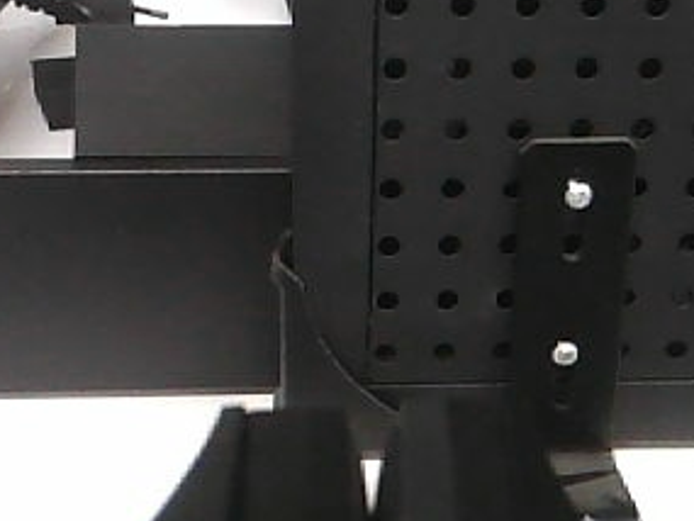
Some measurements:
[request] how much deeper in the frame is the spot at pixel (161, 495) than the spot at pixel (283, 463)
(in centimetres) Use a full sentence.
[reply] The spot at pixel (161, 495) is farther from the camera than the spot at pixel (283, 463) by 22.3 centimeters.
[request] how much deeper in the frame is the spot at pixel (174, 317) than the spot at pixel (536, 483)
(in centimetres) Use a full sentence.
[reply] The spot at pixel (174, 317) is farther from the camera than the spot at pixel (536, 483) by 25.3 centimeters.
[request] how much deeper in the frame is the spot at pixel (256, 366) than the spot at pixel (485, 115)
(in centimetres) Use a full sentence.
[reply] The spot at pixel (256, 366) is farther from the camera than the spot at pixel (485, 115) by 6.3 centimeters.
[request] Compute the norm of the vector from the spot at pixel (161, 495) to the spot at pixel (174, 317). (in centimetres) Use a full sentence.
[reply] distance from the spot at pixel (161, 495) to the spot at pixel (174, 317) is roughly 5.2 centimeters
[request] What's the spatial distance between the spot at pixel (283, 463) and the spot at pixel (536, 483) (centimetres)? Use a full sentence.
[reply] A straight line from the spot at pixel (283, 463) to the spot at pixel (536, 483) would be 2.1 centimeters long.
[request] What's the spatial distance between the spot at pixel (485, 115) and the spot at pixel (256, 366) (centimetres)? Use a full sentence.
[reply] Going straight from the spot at pixel (485, 115) to the spot at pixel (256, 366) covers 11.1 centimeters.
